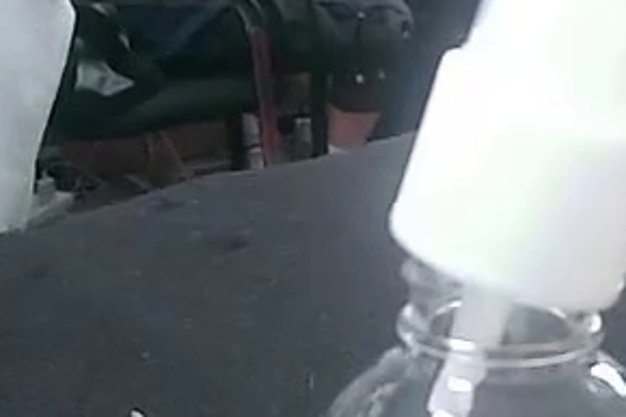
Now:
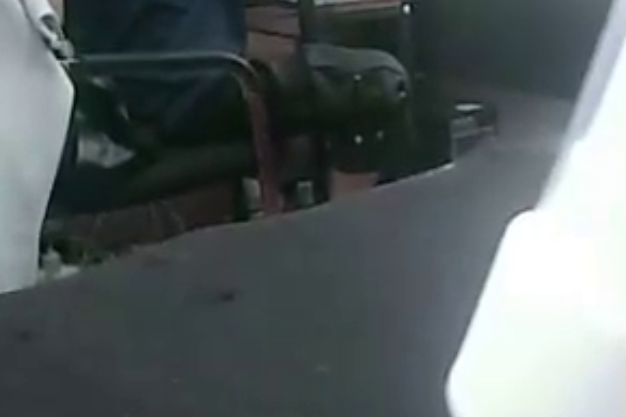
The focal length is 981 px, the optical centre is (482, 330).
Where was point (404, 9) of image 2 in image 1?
out of view
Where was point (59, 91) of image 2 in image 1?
[60, 16]
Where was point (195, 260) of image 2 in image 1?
[205, 205]
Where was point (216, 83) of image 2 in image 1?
[219, 14]
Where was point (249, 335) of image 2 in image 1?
[258, 283]
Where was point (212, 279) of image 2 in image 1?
[222, 226]
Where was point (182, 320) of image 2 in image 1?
[193, 265]
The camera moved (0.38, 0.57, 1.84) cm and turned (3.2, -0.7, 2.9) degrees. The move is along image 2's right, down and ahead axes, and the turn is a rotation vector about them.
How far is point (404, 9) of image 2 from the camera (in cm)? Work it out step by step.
Match in image 1: out of view, so can't triangulate
Depth: about 233.4 cm
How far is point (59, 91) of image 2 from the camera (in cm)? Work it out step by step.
Match in image 1: (60, 16)
Lens distortion: small
Without the rotation = (60, 16) rotated by (-3.2, 0.7, -2.9) degrees = (67, 98)
Disparity in x = 67 - 59 = 8 px, too small to triangulate
Depth: about 172.0 cm
